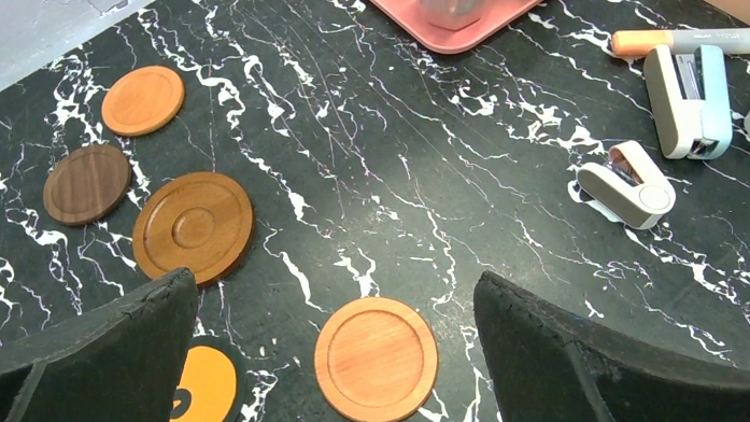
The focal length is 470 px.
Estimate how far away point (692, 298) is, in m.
0.32
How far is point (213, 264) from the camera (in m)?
0.39
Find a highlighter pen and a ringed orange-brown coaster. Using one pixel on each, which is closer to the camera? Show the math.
Highlighter pen: pixel (740, 41), depth ≈ 39.3 cm
Ringed orange-brown coaster: pixel (377, 350), depth ≈ 33.8 cm
Depths: 33.8 < 39.3
Closer to the camera: ringed orange-brown coaster
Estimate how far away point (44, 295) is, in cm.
40.8
